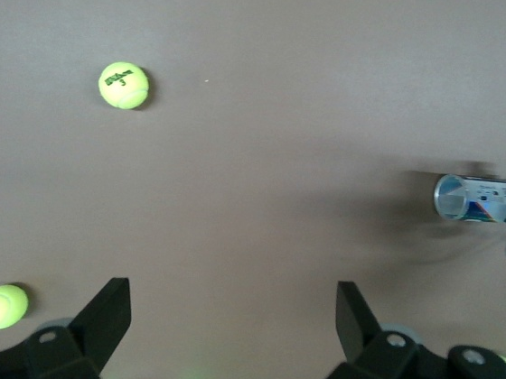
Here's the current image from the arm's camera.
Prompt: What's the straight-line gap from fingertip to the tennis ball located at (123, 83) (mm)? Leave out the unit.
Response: 416

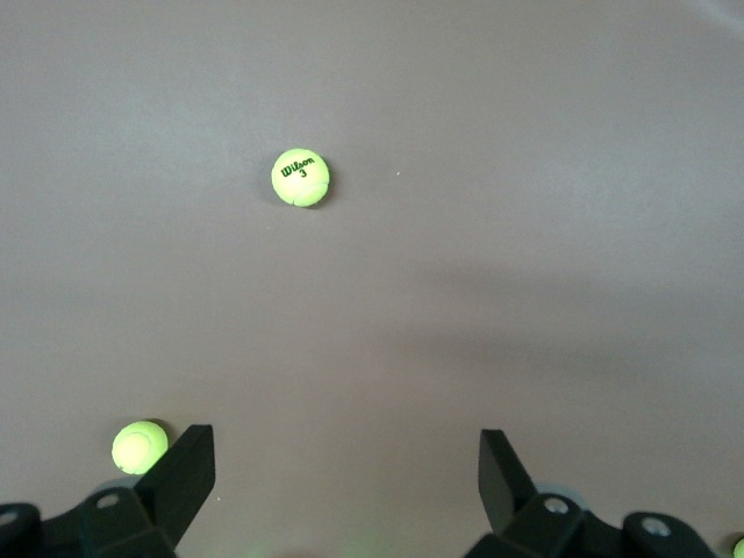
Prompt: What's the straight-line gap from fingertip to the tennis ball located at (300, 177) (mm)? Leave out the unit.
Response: 408

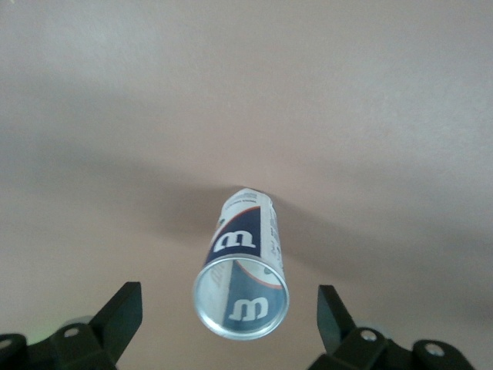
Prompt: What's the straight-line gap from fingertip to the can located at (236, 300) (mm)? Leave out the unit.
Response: 98

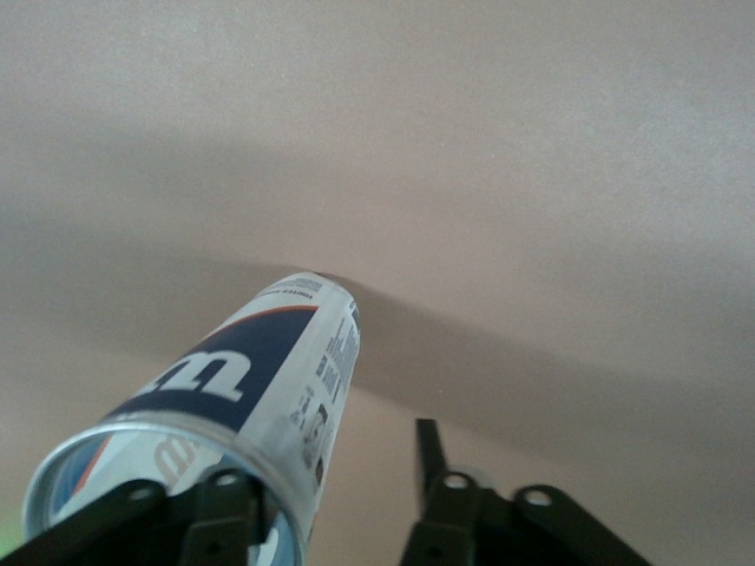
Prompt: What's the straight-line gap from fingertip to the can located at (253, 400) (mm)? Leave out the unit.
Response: 52

